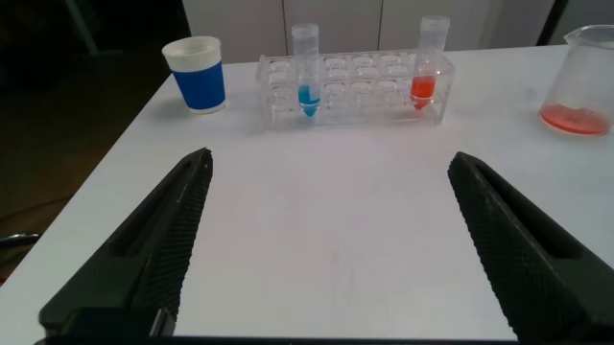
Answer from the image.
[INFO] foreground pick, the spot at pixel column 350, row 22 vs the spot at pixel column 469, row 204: spot at pixel column 469, row 204
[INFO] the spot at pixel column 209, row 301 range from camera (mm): 242
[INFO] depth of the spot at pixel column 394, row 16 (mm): 1219
